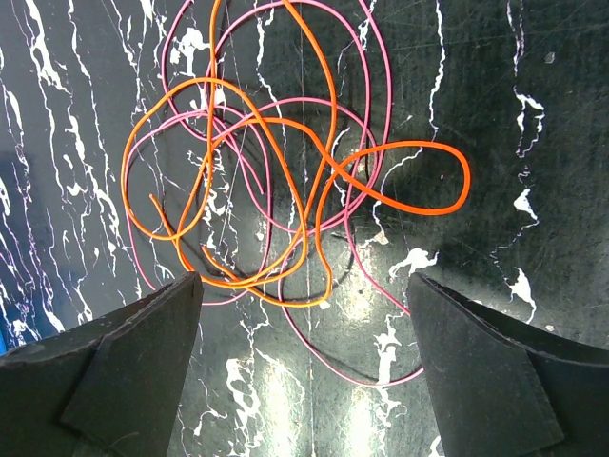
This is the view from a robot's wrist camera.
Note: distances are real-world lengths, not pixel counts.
(1) The point at 402,127 to the point at 91,141, how far?
Solution: approximately 21 cm
(2) Report the depth value at the point at 306,327.
Solution: approximately 20 cm
(3) What depth does the camera see the point at 91,141 at?
Solution: approximately 24 cm
(4) How far does the camera sit from the point at 402,127?
Solution: approximately 15 cm
